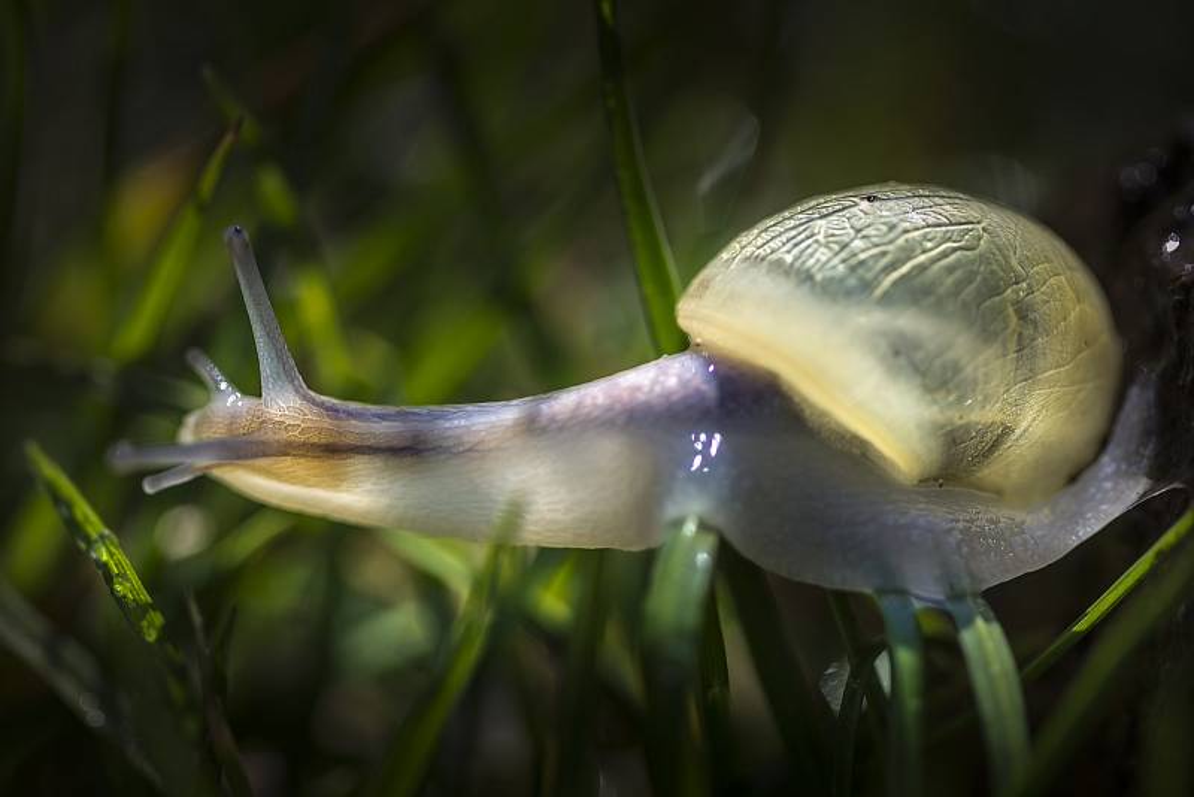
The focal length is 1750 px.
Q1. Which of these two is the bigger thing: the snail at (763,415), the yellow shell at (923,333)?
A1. The snail

